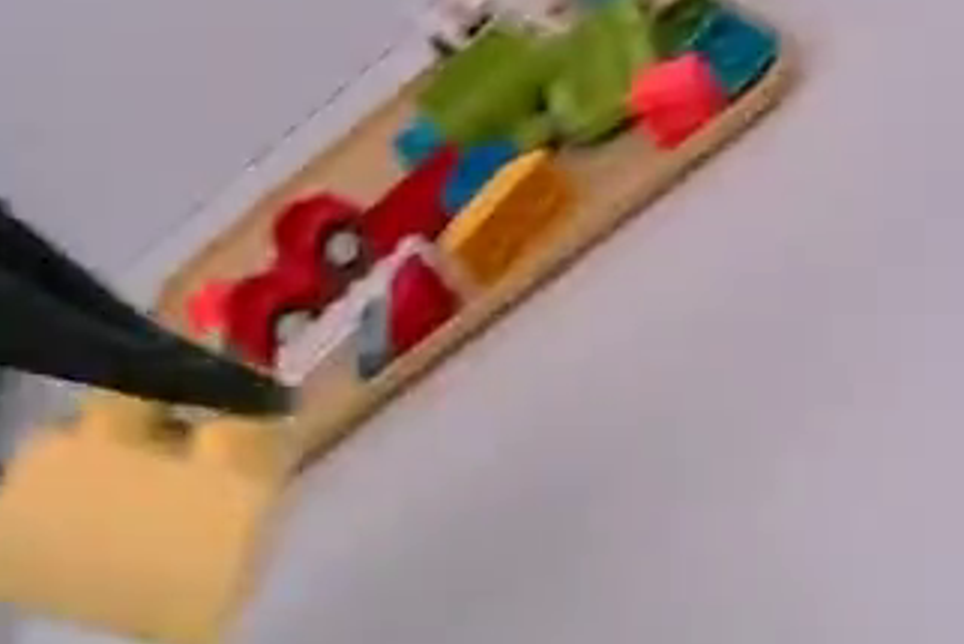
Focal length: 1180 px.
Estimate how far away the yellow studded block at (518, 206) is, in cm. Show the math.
True size ≈ 6.4 cm
Endpoints: (458, 261), (562, 166)
Apparent size = √((562 − 458)² + (261 − 166)²) = 141 px
Distance = focal length × true size ÷ apparent size = 1180 × 6.4 ÷ 141 = 53.6 cm
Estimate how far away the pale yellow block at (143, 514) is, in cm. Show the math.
True size ≈ 3.4 cm
Endpoints: (2, 481), (264, 543)
Apparent size = √((264 − 2)² + (543 − 481)²) = 269 px
Distance = focal length × true size ÷ apparent size = 1180 × 3.4 ÷ 269 = 14.9 cm
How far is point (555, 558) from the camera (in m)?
0.397
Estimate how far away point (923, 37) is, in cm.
47.6
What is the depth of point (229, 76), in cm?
84.1
